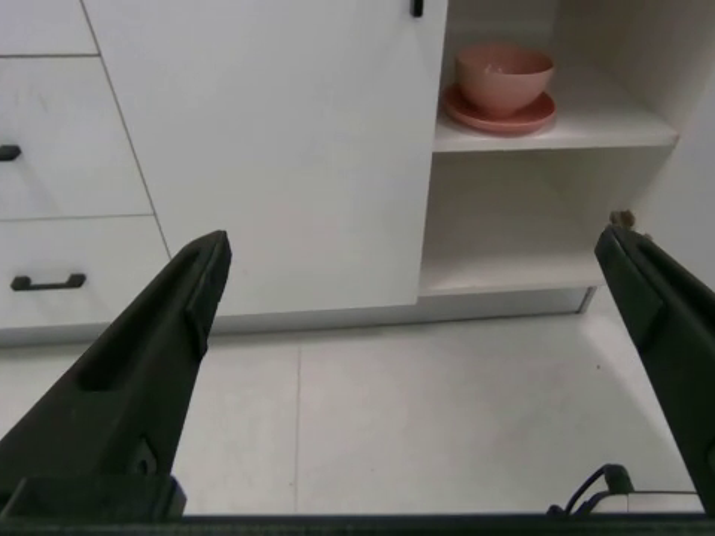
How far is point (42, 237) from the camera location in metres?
0.703

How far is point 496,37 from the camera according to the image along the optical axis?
101.2 centimetres

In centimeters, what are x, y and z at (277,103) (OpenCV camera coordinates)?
(-9.4, -19.7, 59.6)

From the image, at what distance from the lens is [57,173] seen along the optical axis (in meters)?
0.642

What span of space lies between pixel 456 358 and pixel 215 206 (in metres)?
0.486

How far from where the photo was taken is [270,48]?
555mm

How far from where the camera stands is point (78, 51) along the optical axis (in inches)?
21.65

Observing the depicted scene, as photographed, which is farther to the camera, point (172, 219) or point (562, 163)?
point (562, 163)

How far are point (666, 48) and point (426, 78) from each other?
399 mm

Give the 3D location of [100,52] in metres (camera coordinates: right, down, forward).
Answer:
(-0.280, -0.236, 0.554)

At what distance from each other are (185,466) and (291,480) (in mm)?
159

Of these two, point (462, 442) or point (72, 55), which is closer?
point (72, 55)

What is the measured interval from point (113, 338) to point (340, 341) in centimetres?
81.6

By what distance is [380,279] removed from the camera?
0.788 metres

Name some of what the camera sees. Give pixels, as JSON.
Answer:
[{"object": "bowl", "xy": [504, 75]}]

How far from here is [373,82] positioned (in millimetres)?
585

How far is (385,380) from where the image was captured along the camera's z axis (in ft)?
2.763

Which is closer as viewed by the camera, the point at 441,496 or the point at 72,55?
the point at 72,55
